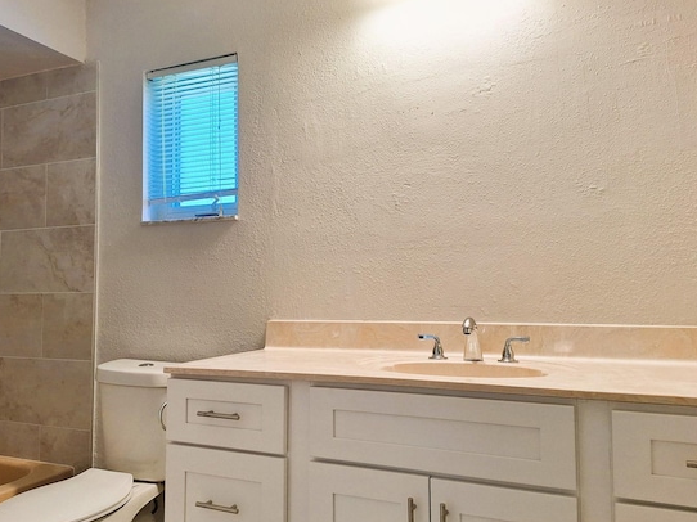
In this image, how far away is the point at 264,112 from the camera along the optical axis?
1.77m

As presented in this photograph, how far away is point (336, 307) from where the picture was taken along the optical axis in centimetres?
163

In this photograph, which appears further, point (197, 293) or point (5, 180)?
point (5, 180)

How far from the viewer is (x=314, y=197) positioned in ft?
5.54

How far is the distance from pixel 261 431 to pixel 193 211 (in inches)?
39.1

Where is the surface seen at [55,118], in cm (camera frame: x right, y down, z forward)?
(-120, -58, 208)

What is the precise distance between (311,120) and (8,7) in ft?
3.78

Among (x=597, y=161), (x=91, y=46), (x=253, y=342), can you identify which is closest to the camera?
(x=597, y=161)

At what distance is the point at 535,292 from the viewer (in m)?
1.43

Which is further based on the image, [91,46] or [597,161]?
[91,46]

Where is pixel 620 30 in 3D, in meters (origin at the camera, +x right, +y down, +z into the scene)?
(0.74, -0.63, 1.39)

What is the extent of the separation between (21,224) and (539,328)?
204cm

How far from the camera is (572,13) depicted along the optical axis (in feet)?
4.70

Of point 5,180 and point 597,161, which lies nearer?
point 597,161

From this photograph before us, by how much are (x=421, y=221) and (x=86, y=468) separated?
1.55 meters

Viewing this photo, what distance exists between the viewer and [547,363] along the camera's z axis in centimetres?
134

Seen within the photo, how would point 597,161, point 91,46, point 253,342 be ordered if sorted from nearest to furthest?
1. point 597,161
2. point 253,342
3. point 91,46

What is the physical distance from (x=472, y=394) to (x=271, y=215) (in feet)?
3.22

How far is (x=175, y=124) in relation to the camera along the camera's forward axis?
6.36 ft

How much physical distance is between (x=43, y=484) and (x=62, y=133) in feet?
4.42

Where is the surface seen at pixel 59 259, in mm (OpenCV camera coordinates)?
(-1153, -7, 2024)

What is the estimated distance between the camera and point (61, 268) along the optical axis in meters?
2.02

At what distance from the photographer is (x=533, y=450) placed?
95cm
